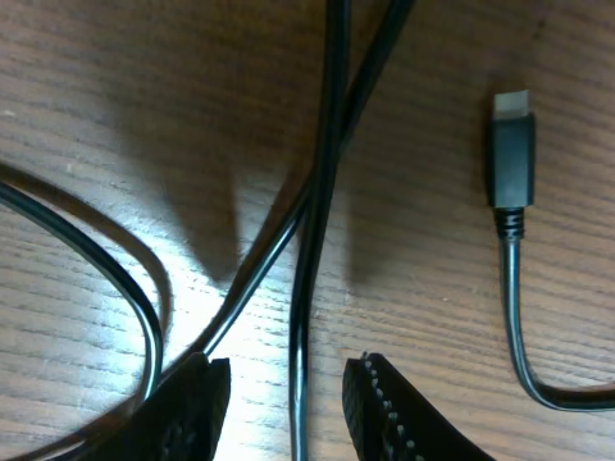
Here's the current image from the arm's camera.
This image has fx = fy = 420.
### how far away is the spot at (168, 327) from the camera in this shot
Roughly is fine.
It's roughly 11 cm from the lens.

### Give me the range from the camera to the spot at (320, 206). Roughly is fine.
That's 10 cm.

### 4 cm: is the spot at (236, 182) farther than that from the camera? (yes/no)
Yes.

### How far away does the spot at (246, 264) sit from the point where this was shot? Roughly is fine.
The depth is 11 cm.

